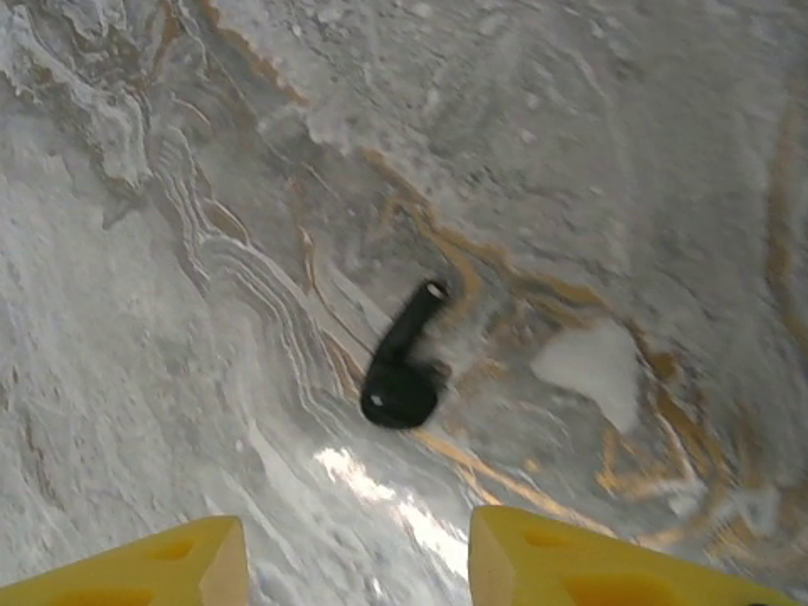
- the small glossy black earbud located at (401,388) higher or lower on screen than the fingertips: higher
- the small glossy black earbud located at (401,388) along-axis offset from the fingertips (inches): 2
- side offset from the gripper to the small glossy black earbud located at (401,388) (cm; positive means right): 1
